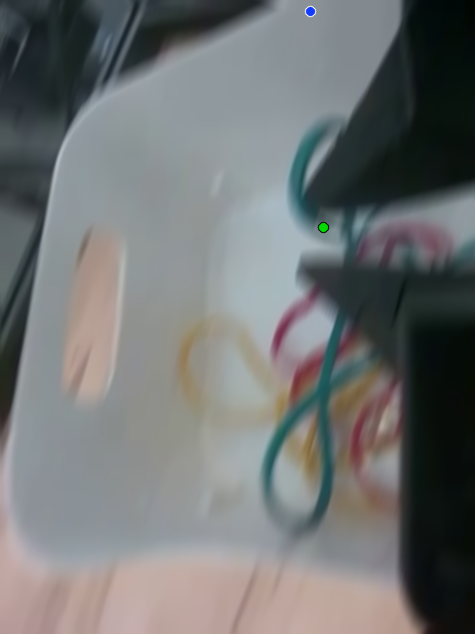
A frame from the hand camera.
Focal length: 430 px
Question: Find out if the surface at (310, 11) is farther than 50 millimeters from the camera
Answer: yes

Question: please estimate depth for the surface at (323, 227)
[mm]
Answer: 168 millimeters

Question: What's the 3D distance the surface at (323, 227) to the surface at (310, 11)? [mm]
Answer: 77 millimeters

